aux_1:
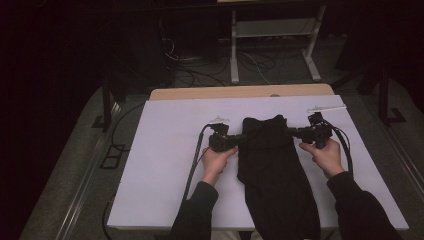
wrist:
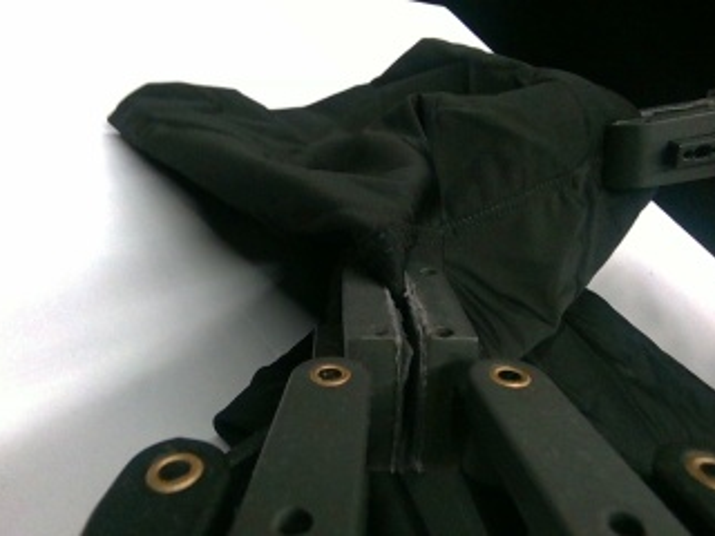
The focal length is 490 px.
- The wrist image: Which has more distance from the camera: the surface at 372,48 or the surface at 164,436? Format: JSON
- {"answer": "surface at 372,48"}
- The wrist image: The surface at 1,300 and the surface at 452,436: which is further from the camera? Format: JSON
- {"answer": "surface at 1,300"}
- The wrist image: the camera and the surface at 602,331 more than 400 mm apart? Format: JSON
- {"answer": false}
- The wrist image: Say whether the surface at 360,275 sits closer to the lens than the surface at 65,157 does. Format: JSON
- {"answer": true}
